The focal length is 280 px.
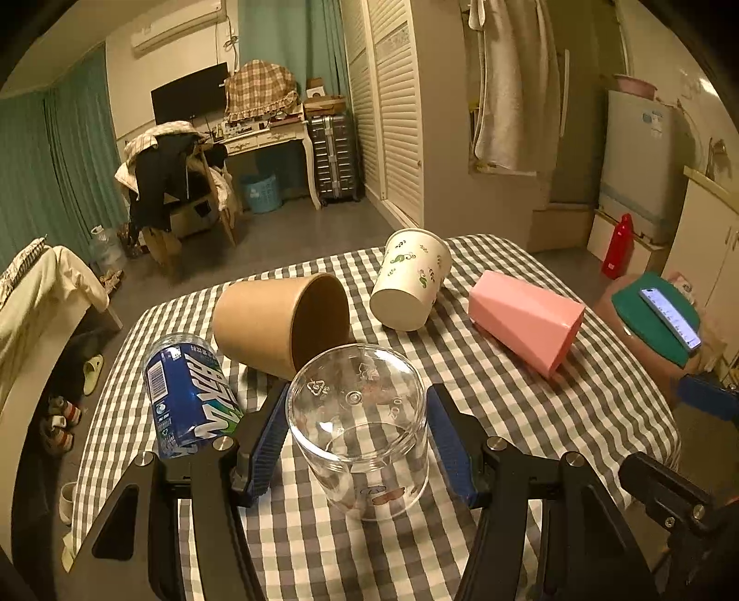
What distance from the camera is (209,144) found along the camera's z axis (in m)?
1.266

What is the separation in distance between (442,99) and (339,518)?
1.139 meters

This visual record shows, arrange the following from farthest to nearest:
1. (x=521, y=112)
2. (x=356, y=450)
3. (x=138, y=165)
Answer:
(x=138, y=165)
(x=521, y=112)
(x=356, y=450)

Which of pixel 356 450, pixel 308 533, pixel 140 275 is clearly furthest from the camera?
pixel 140 275

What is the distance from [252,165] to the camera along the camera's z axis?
204.2 cm

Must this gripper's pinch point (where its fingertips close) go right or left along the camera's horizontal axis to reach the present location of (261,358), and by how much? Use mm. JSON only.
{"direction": "left", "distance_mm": 67}

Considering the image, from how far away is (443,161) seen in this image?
0.924 metres

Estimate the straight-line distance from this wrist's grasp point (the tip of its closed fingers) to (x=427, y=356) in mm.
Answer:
117

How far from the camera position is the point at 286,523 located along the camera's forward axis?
138mm

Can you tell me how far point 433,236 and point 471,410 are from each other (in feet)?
0.530

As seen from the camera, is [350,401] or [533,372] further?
[533,372]

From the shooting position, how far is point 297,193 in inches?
88.75

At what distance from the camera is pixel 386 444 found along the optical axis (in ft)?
0.286

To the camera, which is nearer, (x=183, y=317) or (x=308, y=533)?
(x=308, y=533)

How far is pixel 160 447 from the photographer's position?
0.123 metres

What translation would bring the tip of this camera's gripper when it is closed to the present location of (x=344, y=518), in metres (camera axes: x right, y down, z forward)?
(-0.009, 0.087, 0.009)

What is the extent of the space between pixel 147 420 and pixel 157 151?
4.543 ft

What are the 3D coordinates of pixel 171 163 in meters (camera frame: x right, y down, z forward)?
(-0.884, -0.722, 0.976)

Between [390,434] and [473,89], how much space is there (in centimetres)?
118.7

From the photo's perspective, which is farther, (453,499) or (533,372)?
(533,372)

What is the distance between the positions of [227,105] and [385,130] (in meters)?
1.329

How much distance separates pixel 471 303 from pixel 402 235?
0.093m

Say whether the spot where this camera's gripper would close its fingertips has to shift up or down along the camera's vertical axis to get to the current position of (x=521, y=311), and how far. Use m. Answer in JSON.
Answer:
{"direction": "up", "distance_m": 0.039}

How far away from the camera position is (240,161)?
199.2 cm

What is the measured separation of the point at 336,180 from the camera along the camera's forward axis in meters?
1.932

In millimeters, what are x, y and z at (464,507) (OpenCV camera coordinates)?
(64, 115, 135)

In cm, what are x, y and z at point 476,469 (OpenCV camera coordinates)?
(3.2, 4.2, 6.5)
